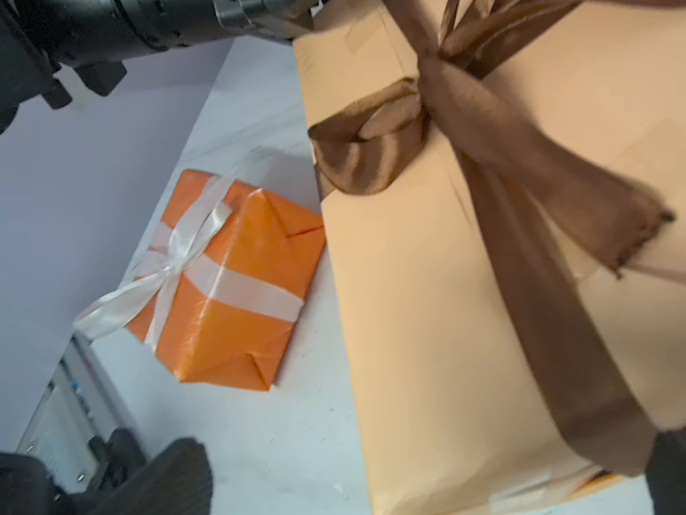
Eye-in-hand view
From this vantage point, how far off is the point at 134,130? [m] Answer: About 0.650m
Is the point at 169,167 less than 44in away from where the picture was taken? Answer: Yes
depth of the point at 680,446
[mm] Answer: About 82mm
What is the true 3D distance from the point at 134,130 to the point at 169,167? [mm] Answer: About 62mm
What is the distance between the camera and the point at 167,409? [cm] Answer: About 50.3cm
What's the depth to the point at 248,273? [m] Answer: About 0.359m
